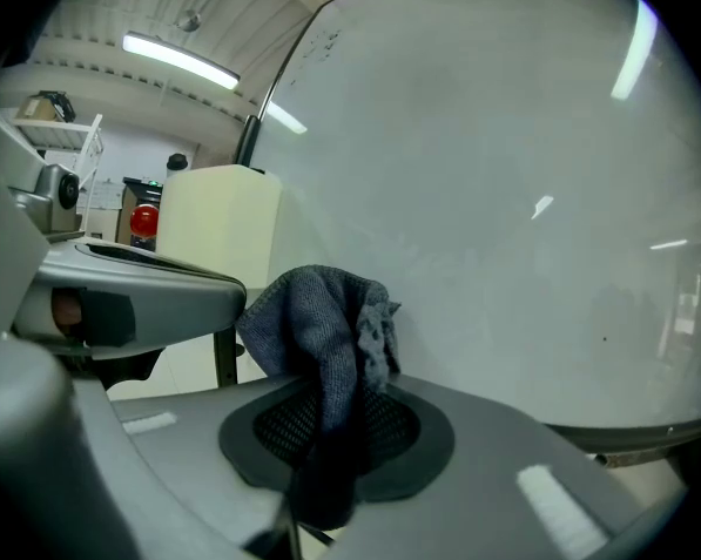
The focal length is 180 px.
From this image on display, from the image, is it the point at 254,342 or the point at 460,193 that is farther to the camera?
the point at 460,193

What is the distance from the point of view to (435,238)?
12.7cm

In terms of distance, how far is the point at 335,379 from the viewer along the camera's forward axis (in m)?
0.087

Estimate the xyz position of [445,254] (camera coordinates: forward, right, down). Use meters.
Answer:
(0.124, 0.071, -0.019)

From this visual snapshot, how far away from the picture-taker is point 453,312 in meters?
0.121

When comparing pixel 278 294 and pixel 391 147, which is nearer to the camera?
pixel 278 294

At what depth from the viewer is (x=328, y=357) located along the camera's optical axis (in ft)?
0.294

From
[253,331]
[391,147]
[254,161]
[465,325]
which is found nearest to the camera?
[253,331]

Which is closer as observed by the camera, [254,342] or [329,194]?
[254,342]

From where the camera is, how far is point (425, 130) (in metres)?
0.127

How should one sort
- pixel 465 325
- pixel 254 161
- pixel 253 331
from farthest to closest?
pixel 254 161
pixel 465 325
pixel 253 331

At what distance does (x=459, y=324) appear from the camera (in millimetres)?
119

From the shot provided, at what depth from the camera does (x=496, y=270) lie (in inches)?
4.26

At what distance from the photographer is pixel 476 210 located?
0.114 metres

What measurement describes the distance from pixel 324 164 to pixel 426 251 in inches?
5.24

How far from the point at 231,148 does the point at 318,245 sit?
2.904 meters

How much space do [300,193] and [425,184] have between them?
0.408 ft

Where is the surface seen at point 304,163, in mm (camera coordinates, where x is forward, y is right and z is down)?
(175, -50, -130)

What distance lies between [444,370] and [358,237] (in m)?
0.129

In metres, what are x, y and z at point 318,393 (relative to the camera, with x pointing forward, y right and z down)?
(0.087, -0.017, 0.063)

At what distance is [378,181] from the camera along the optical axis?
0.143 m

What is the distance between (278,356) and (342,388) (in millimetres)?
43

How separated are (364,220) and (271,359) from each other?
12.8 centimetres
